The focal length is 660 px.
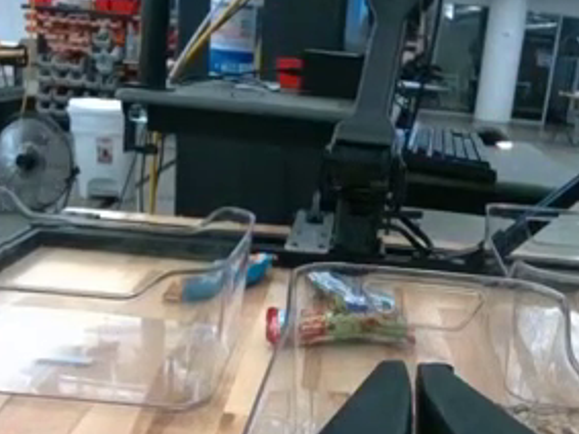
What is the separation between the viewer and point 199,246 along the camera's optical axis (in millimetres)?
687

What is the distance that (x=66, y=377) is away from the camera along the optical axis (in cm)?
46.8

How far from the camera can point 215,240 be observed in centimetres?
68.6

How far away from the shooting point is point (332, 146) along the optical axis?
72.6 centimetres

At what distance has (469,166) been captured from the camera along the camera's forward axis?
143.1cm

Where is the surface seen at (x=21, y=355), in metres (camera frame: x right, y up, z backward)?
(-0.186, -0.097, -0.473)

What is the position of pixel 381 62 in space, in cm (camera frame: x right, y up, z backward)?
(10.3, 17.0, -74.3)

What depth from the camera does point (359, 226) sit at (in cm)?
75.9

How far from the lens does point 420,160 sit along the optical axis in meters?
1.45

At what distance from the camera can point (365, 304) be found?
0.59m

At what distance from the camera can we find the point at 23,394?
47.7 cm

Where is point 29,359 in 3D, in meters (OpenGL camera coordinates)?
(-0.181, -0.100, -0.473)
